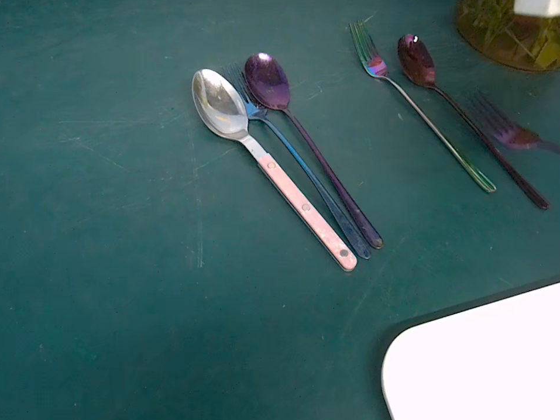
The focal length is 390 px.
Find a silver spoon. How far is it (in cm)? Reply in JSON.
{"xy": [220, 105], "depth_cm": 33.2}
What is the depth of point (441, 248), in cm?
30.8
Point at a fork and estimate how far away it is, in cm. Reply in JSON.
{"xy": [361, 37], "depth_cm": 41.9}
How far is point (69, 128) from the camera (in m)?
0.334
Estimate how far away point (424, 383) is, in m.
0.256
